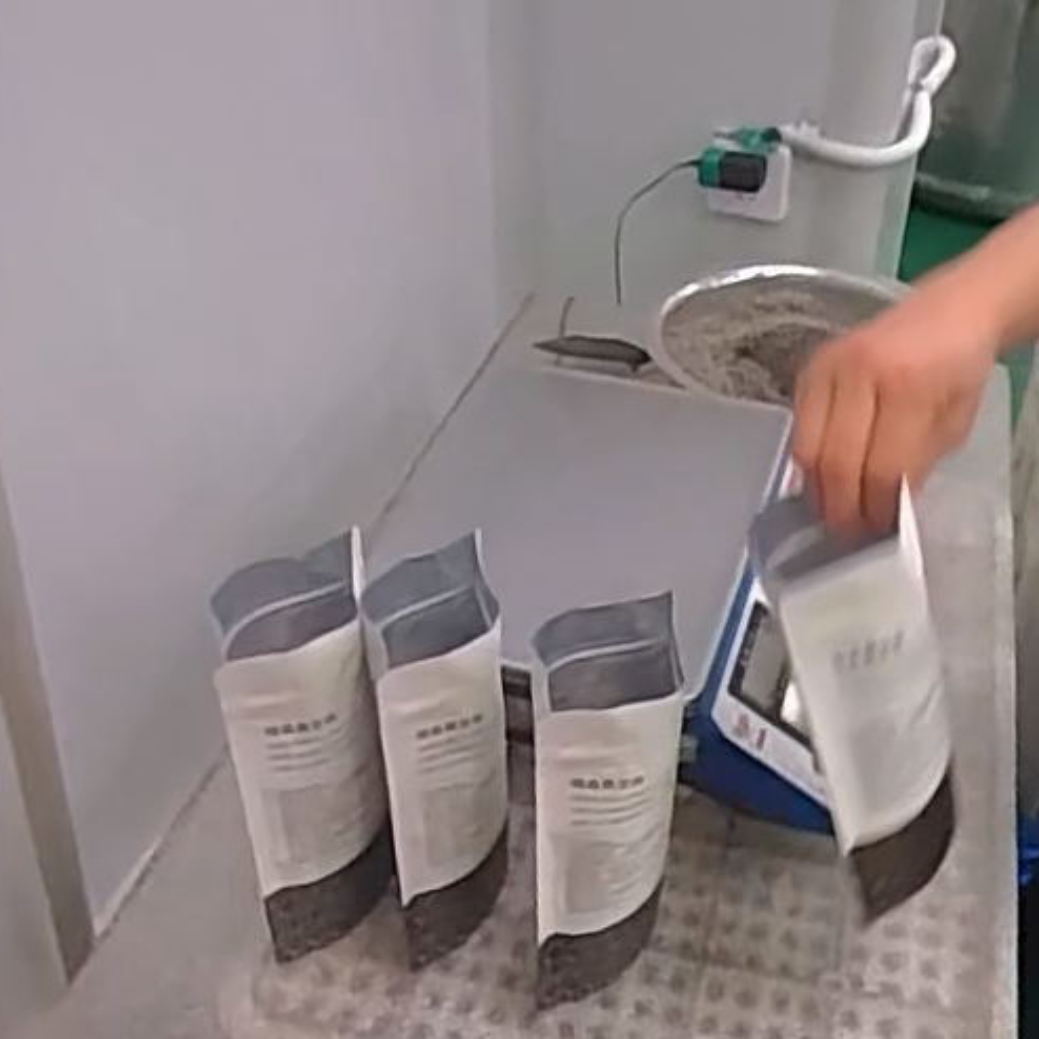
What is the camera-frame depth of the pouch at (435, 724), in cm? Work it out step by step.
Edges: (415, 556), (464, 943)
Physical size across the line of sight ≈ 20.0 cm
Size in pixels = √((464 - 415)² + (943 - 556)²) = 390 px
Focal length ≈ 1290 px
Depth = focal length · physical size / size in pixels = 1290 · 20.0 / 390 = 66.2 cm
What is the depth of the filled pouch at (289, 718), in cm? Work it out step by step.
Edges: (281, 557), (319, 949)
Physical size across the line of sight ≈ 20.2 cm
Size in pixels = √((319 - 281)² + (949 - 557)²) = 394 px
Depth = focal length · physical size / size in pixels = 1290 · 20.2 / 394 = 66.1 cm
